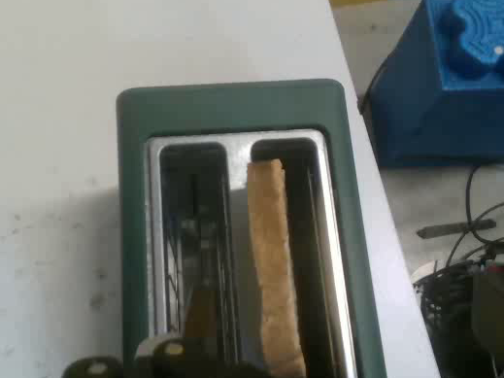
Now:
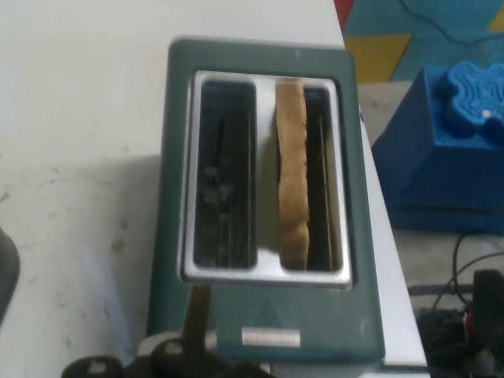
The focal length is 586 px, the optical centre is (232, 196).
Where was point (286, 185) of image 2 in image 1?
[270, 326]
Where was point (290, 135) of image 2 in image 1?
[270, 259]
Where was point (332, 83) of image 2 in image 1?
[318, 133]
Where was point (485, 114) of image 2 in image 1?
[497, 51]
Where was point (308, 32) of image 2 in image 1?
[290, 6]
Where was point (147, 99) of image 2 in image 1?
[111, 116]
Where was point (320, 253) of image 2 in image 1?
[319, 352]
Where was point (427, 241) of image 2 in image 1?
[438, 177]
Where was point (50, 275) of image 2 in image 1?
[26, 344]
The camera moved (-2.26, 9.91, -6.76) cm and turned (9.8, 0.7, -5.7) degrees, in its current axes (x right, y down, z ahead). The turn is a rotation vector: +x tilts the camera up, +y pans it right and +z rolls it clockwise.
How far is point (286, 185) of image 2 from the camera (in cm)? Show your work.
Match in image 1: (270, 326)
Lens distortion: small
With the camera's turn undone = (270, 326) rotated by (-9.8, -0.7, 5.7) degrees = (246, 439)
Shift in y = 439 - 185 = 254 px
Pixels from centre = 439 - 196 = 243 px
Depth = (focal length * move down - pixels from centre * move ahead) / shift = (586 * 9.91 - 243 * (-6.76)) / 254 = (5807.26 - (-1642.68)) / 254 = 7449.94 / 254 = 29.3 cm
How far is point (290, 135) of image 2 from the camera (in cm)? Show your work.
Match in image 1: (270, 259)
Lens distortion: small
With the camera's turn undone = (270, 259) rotated by (-9.8, -0.7, 5.7) degrees = (252, 366)
Shift in y = 366 - 135 = 231 px
Pixels from centre = 366 - 196 = 170 px
Depth = (focal length * move down - pixels from centre * move ahead) / shift = (586 * 9.91 - 170 * (-6.76)) / 231 = (5807.26 - (-1149.2)) / 231 = 6956.46 / 231 = 30.1 cm
